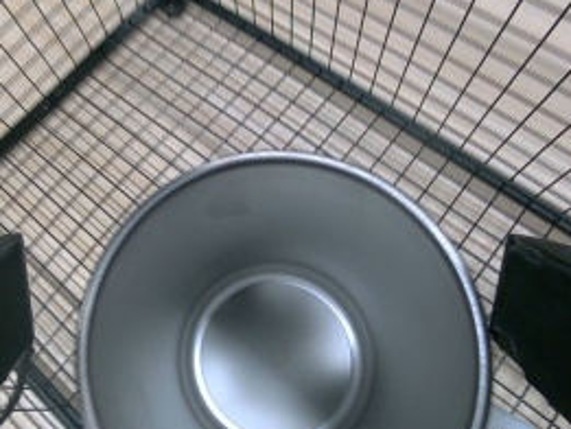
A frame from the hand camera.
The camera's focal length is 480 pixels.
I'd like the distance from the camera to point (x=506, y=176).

It's roughly 23.2 centimeters from the lens.

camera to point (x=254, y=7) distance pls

That's 26.6 centimeters.

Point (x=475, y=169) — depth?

About 23.2 centimeters from the camera.

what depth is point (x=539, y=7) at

I'd say 26.6 centimeters.

